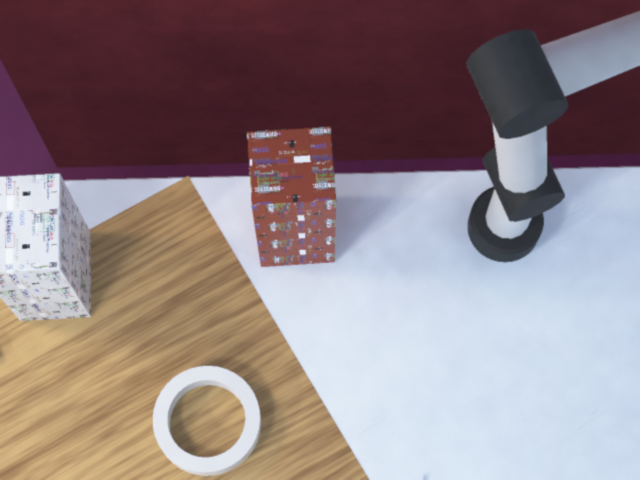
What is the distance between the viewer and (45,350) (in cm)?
135.4

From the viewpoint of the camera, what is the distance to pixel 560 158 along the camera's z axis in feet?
6.77

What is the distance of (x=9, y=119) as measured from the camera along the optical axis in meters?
2.08

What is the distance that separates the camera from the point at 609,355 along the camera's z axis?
4.432ft

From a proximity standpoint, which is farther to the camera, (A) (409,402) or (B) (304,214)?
(A) (409,402)

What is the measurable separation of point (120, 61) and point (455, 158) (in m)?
0.59

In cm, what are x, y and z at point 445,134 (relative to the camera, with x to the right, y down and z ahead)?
(18.4, -15.5, 197.2)

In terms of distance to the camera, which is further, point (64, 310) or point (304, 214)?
point (64, 310)

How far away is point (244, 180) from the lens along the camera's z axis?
1410 millimetres

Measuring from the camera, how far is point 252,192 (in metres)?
1.21

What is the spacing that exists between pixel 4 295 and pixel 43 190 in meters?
0.12

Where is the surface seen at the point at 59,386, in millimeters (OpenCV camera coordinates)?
(-260, 146, 1342)

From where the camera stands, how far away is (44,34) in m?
1.64

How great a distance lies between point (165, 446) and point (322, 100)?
2.258 feet

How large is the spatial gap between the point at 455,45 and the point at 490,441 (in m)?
0.58

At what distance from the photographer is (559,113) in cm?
101.8

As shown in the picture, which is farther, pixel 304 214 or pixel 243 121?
pixel 243 121
